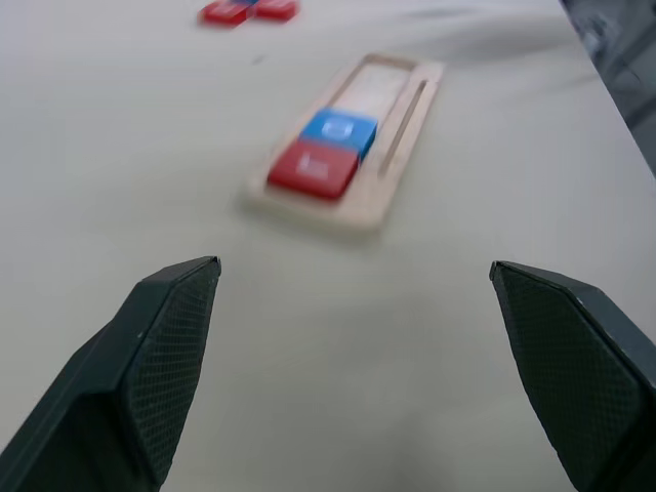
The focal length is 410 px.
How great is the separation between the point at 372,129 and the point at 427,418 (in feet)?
0.412

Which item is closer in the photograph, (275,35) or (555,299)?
(555,299)

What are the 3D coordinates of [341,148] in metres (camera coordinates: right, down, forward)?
(0.005, -0.043, 0.171)

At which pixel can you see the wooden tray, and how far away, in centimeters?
(396,162), 17.9 centimeters

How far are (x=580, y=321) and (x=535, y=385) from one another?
21 mm

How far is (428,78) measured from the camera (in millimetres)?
238

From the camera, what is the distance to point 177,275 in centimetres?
7.9

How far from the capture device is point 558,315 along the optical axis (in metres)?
0.075

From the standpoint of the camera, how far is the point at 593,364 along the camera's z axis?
6.4 cm

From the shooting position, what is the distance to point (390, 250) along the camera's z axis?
0.161 m

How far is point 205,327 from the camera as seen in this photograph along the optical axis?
3.60 inches

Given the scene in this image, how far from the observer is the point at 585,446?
67 millimetres

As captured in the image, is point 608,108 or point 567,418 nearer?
point 567,418

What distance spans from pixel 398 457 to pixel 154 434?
0.196ft

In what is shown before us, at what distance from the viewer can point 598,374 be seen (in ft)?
0.208

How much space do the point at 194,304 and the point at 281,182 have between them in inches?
3.46

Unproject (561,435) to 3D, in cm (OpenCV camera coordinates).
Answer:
(4.2, 3.4, 7.3)

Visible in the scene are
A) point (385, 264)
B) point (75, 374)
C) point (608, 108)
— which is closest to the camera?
point (75, 374)
